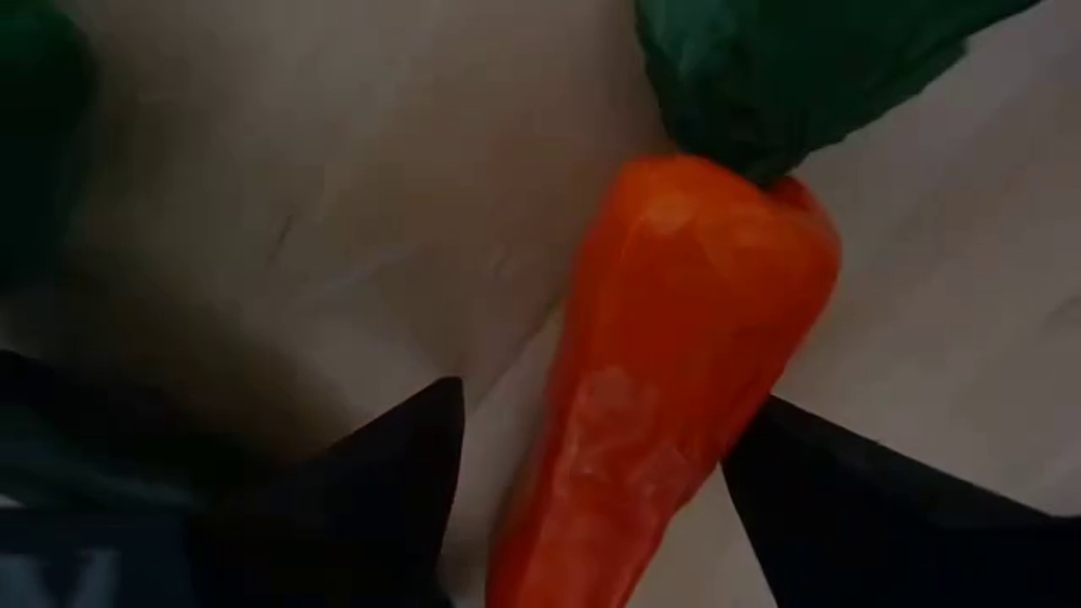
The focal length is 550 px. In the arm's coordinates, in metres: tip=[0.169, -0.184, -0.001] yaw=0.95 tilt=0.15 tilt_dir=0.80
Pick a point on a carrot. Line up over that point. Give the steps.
Carrot: pixel (678, 353)
Spot straight below the gripper: (594, 404)
Error right in the picture: about 0.004 m
Error up in the picture: about 0.025 m
Picture right, in the arm's axes = (cos(yaw), sin(yaw)) = (cos(0.95), sin(0.95)) = (0.582, 0.813)
Picture up, in the arm's axes = (-sin(yaw), cos(yaw)) = (-0.813, 0.582)
Move = error right * picture right + error up * picture up = 0.004 * (0.582, 0.813) + 0.025 * (-0.813, 0.582) = (-0.018, 0.018) m
Goal = tip + move = (0.169, -0.184) + (-0.018, 0.018) = (0.151, -0.166) m
Length of the move = sqrt((-0.018)^2 + 0.018^2) = 0.025 m
Lined up to begin with (within 0.02 m)? 0.025 >= 0.02, so no
